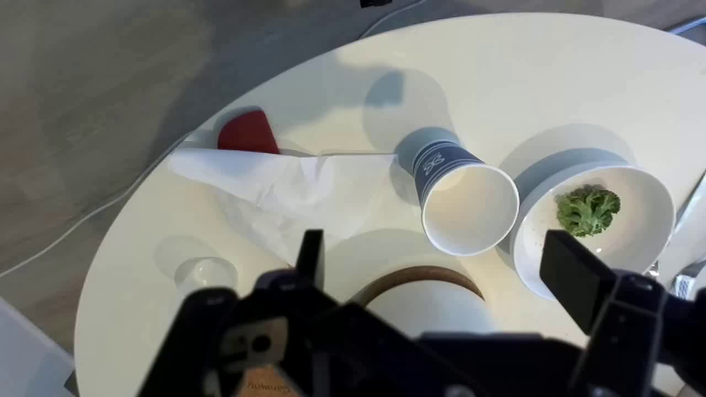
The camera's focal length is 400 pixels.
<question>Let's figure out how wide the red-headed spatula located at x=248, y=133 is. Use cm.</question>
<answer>5.0</answer>
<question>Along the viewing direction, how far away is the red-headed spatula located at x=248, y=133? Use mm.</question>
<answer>408</answer>
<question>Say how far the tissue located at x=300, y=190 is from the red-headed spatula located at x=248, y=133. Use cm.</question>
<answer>8.7</answer>
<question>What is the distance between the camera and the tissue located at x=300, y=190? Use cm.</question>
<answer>45.5</answer>
